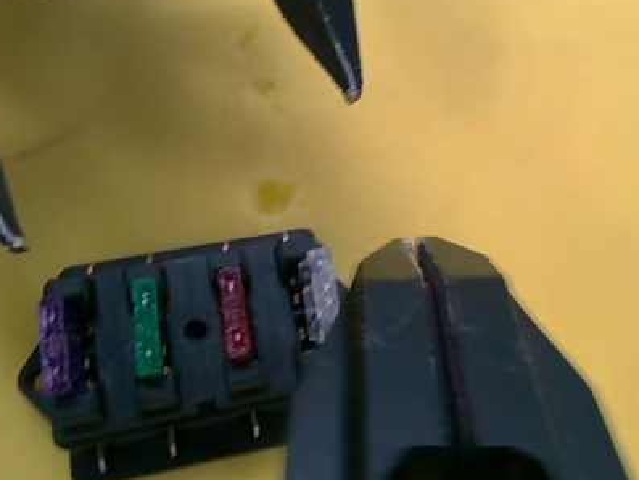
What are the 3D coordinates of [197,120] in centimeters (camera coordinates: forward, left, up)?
(18.8, 3.6, 3.6)

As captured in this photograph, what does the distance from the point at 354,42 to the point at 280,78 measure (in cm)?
5.7

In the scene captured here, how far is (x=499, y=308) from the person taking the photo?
74 mm

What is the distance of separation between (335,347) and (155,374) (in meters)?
0.077

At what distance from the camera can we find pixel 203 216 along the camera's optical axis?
17.9 cm

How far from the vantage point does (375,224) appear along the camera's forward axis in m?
0.181

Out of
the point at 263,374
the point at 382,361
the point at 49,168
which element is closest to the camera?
the point at 382,361

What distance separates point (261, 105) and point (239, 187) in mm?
28

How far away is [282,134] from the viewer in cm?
18.9

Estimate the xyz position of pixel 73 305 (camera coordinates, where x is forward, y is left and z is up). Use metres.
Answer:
(0.143, 0.054, -0.014)

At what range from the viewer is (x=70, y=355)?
13.6cm

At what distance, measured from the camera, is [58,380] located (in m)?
0.134

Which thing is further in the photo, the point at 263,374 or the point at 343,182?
the point at 343,182

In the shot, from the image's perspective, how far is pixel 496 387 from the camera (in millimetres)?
65

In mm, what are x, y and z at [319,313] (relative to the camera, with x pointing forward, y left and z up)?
(145, 0, -16)

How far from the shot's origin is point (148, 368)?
13.6 cm

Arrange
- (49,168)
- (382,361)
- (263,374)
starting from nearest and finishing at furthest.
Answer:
(382,361)
(263,374)
(49,168)

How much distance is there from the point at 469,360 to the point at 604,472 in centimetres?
1.7

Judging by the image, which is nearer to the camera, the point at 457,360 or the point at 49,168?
the point at 457,360

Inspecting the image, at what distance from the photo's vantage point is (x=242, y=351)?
0.140 meters

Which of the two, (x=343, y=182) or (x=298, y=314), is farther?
(x=343, y=182)

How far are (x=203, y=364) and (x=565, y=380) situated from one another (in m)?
0.090
